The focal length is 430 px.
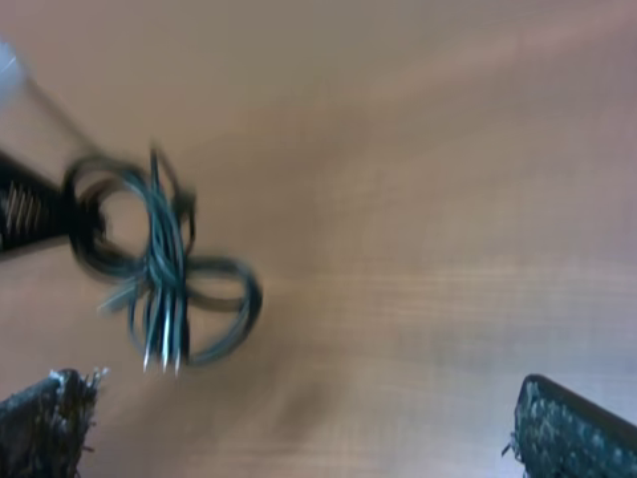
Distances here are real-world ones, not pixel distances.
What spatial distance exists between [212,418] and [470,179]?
1.109 ft

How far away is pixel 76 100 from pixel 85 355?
0.627 m

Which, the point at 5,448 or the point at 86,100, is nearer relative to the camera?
the point at 5,448

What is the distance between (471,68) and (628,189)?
27.7 cm

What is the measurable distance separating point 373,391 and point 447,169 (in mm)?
244

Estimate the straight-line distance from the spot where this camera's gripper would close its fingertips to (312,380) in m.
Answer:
0.291

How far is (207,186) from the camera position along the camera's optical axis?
2.253 feet

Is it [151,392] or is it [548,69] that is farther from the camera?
[548,69]

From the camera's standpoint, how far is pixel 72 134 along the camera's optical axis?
102.6cm

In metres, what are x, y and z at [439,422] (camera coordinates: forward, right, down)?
(0.303, 0.085, 0.129)

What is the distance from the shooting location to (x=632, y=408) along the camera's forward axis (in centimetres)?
25.9

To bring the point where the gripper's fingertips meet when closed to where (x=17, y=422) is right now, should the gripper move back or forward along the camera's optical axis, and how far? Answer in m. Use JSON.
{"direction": "back", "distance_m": 0.026}

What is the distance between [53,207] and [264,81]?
54.5cm

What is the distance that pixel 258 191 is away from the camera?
1.980 ft

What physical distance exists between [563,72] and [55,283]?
80.8cm

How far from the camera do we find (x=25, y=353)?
62.6 cm

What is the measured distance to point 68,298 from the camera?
0.671 metres

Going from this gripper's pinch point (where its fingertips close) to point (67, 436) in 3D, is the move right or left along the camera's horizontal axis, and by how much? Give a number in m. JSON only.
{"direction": "left", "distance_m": 0.046}

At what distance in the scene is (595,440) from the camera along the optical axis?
7.0cm

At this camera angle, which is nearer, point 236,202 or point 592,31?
point 592,31

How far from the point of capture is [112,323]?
0.569 m

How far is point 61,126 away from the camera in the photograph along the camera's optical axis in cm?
100.2

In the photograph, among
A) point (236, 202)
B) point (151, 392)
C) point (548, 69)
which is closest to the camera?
point (151, 392)

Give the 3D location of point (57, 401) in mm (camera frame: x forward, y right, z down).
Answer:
(79, -49, 30)

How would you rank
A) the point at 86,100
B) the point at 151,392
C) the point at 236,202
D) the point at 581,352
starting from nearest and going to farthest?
the point at 581,352
the point at 151,392
the point at 236,202
the point at 86,100

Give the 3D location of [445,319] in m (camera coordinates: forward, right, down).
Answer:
(0.351, 0.102, 0.065)

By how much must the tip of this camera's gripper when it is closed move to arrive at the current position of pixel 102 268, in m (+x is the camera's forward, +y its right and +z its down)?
(0.201, -0.148, -0.013)
